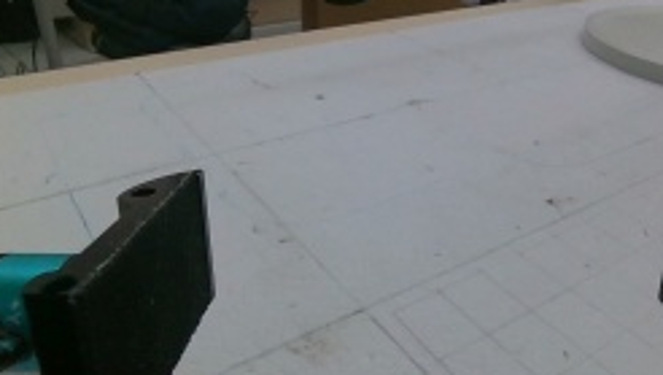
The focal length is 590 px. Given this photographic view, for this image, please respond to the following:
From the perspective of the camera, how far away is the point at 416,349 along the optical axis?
0.180 m

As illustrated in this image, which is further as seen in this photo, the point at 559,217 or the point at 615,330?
the point at 559,217

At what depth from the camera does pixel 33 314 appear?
0.067 m

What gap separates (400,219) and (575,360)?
91 millimetres

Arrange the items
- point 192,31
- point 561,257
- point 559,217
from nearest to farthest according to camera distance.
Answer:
point 561,257, point 559,217, point 192,31

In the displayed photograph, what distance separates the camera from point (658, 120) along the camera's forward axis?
0.332 meters

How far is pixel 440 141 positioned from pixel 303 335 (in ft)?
0.506

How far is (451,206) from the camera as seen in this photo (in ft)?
0.825

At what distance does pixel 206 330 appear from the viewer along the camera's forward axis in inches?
7.43

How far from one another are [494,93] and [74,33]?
1.900 m

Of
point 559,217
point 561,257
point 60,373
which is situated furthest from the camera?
point 559,217

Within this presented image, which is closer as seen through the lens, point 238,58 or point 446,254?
point 446,254

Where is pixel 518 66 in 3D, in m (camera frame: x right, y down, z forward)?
(0.137, -0.089, 0.416)

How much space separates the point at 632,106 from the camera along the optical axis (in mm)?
348

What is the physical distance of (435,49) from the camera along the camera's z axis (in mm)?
449

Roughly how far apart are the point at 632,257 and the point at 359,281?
0.107m

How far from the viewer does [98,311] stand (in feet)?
0.229

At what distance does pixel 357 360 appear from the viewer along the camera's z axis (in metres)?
0.177

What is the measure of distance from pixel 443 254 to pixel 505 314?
0.037 metres

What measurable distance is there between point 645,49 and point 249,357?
375 mm

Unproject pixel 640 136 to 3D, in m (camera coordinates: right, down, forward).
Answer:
(0.173, -0.029, 0.312)

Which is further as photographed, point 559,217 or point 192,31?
point 192,31

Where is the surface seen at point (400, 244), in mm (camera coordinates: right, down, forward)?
(27, 22, 227)
